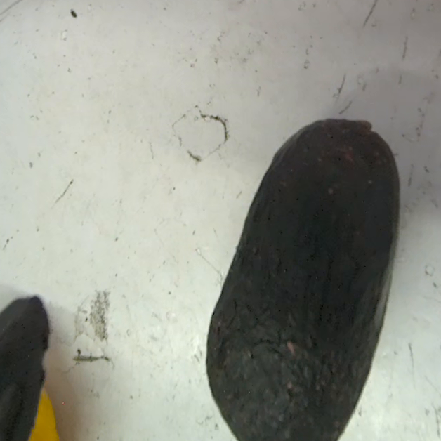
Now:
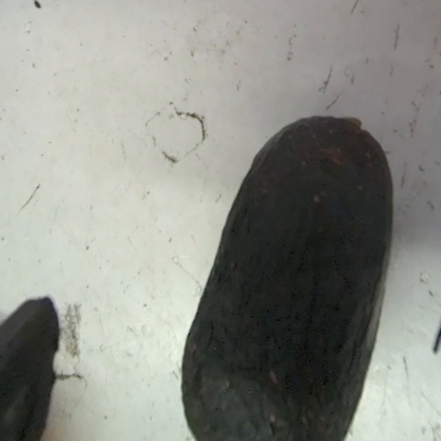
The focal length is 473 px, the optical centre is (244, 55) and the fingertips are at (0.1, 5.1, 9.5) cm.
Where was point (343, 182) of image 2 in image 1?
[355, 177]
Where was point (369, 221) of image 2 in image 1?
[379, 214]
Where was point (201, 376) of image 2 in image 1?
[225, 349]
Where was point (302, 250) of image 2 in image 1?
[317, 237]
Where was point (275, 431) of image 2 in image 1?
[292, 396]
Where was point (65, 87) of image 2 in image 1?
[98, 90]
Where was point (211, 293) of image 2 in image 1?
[234, 275]
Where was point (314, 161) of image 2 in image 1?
[329, 158]
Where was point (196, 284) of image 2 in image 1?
[218, 273]
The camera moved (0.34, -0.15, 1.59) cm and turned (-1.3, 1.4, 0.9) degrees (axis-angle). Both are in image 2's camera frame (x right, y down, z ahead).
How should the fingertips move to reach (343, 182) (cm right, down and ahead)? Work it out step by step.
In image 1: (355, 177)
Lens distortion: small
Without the rotation = (355, 177) rotated by (1.3, -1.4, -0.9) degrees = (344, 163)
Shift in y = 163 - 182 = -19 px
Pixels from centre = 163 - 55 = 108 px
Depth = (focal length * move down - pixels from centre * move ahead) / shift = (473 * (-0.15) - 108 * 1.59) / (-19) = (-70.95 - 171.72) / (-19) = -242.67 / (-19) = 12.8 cm
Right of the camera: about 2.7 cm
Down from the camera: about 3.2 cm
From the fingertips = (right, down, depth) - fingertips = (2.7, 3.2, 12.8) - (0.1, 5.1, 9.5) = (2.6, -1.9, 3.3) cm
If I closed now, would that point be between the fingertips? no
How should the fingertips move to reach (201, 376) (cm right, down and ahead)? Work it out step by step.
In image 1: (225, 349)
Lens distortion: small
Without the rotation = (225, 349) rotated by (1.3, -1.4, -0.9) degrees = (218, 335)
Shift in y = 335 - 376 = -41 px
Pixels from centre = 335 - 55 = 280 px
Depth = (focal length * move down - pixels from centre * move ahead) / shift = (473 * (-0.15) - 280 * 1.59) / (-41) = (-70.95 - 445.2) / (-41) = -516.15 / (-41) = 12.6 cm
Right of the camera: about -1.1 cm
Down from the camera: about 8.0 cm
From the fingertips = (right, down, depth) - fingertips = (-1.1, 8.0, 12.6) - (0.1, 5.1, 9.5) = (-1.2, 2.9, 3.1) cm
If I closed now, would that point be between the fingertips? no
